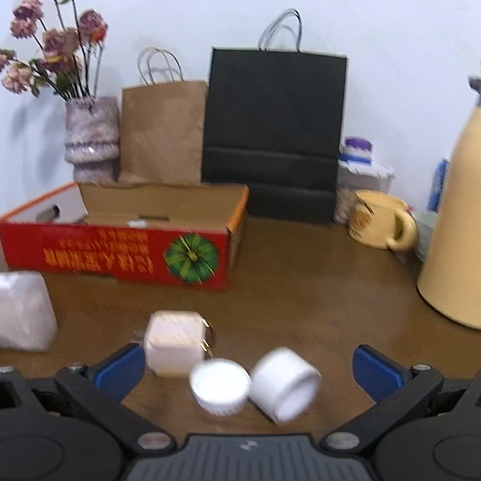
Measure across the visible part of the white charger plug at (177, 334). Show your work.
Physical span ≈ 5.3 cm
Endpoints: (176, 377), (178, 310)
Apparent span = sqrt((178 - 176)^2 + (377 - 310)^2) = 67 px
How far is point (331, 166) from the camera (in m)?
0.55
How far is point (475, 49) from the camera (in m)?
0.46
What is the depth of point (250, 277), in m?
0.39
